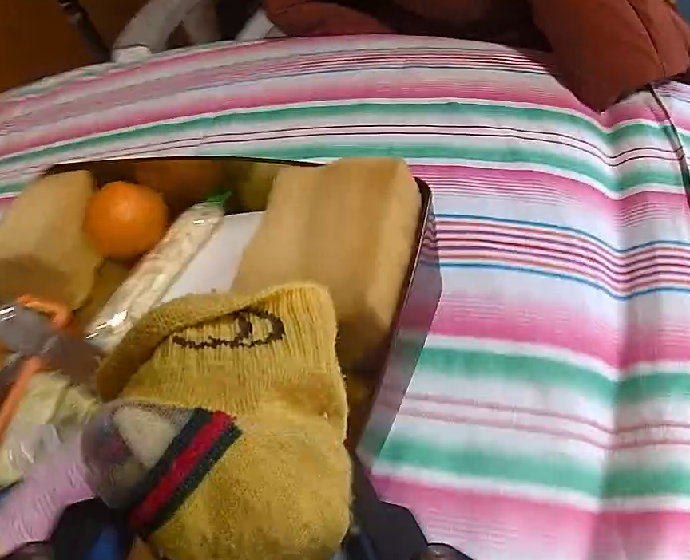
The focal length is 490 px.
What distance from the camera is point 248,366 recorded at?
0.095m

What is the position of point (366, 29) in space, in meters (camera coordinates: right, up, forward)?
(0.030, 0.224, 0.404)

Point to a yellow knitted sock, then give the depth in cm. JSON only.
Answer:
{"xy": [245, 412], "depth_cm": 8.9}

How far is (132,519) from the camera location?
2.94 inches

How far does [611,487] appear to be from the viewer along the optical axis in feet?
0.592

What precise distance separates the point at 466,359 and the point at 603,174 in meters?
0.160

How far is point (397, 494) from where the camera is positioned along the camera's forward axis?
18.9cm

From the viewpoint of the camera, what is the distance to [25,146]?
428mm

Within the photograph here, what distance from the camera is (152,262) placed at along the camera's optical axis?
0.237m

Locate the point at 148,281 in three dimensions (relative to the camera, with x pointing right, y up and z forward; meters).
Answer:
(-0.097, 0.000, 0.231)

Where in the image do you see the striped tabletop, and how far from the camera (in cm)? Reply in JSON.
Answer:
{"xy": [557, 269], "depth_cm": 23.6}

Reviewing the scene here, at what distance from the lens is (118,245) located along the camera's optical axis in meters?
0.265

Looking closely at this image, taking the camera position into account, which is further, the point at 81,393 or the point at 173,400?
the point at 81,393

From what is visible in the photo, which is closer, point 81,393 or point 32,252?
point 81,393

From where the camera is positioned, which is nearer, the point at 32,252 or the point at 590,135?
the point at 32,252

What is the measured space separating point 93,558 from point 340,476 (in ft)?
0.158

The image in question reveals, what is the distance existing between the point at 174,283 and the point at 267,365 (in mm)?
150

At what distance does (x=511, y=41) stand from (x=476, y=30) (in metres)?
0.032

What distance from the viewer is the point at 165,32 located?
1.917 ft
